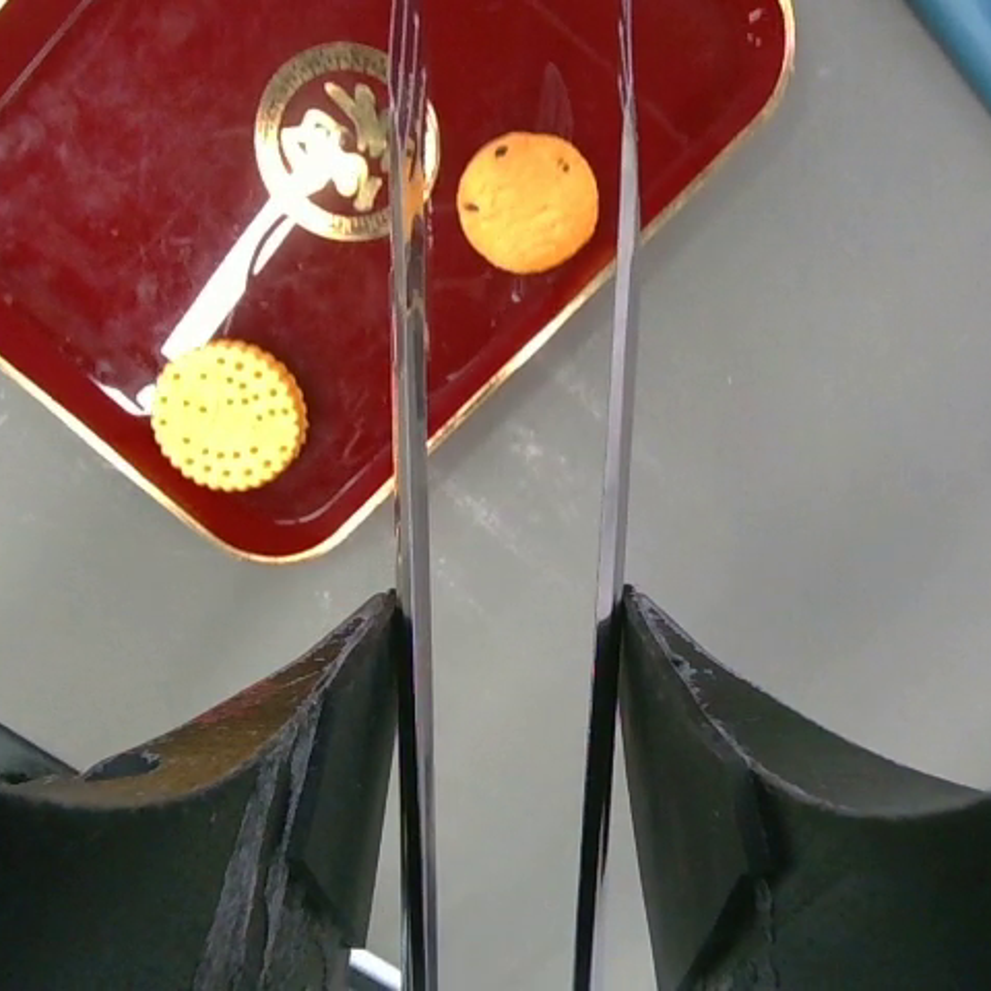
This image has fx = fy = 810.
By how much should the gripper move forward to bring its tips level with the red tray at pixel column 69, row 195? 6 inches
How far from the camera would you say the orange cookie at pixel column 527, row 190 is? 10 inches
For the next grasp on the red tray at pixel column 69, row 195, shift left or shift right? Left
